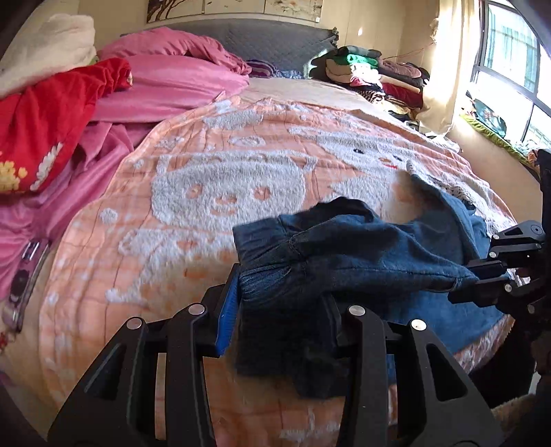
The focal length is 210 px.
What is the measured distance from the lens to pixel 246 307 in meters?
0.10

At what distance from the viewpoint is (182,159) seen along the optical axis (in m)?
0.31

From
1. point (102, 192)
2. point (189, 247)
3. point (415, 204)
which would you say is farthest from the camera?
point (415, 204)

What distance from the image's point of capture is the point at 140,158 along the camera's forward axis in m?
0.30

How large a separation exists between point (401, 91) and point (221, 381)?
217.3 centimetres

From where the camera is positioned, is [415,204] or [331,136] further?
[331,136]

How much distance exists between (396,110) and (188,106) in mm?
1774

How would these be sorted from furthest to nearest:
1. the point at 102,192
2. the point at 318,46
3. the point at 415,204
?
the point at 318,46 → the point at 415,204 → the point at 102,192

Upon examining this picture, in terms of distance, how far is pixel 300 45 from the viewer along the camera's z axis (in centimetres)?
150.7

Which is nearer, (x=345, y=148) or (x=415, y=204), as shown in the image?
(x=415, y=204)

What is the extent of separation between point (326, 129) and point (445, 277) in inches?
19.48

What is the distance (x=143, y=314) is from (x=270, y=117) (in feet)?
1.63

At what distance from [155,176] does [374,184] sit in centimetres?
35.0

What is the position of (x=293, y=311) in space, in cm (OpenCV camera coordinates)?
(1.0, 4.9, 10.5)

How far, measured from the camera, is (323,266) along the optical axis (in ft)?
0.33

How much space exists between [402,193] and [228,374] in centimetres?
36.2

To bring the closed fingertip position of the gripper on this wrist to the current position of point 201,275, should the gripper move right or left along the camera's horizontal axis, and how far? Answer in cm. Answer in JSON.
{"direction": "left", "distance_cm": 6.7}

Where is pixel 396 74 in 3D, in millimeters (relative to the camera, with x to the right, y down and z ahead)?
(1132, -1350, 1383)

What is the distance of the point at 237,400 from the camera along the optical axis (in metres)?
0.11

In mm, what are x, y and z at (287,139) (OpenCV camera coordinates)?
(26, -169, 426)

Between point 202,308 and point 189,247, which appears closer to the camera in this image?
point 202,308

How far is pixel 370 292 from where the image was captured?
0.09 m

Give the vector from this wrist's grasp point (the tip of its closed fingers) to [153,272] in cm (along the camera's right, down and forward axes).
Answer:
(-11.6, 1.5, 4.5)

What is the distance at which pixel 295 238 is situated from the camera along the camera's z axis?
0.11 meters

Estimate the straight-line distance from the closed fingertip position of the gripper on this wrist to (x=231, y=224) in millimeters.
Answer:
123

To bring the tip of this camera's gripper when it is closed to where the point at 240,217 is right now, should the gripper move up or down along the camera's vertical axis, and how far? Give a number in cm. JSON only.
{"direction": "up", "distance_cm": 3.7}

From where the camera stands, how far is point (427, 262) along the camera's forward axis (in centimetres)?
9.8
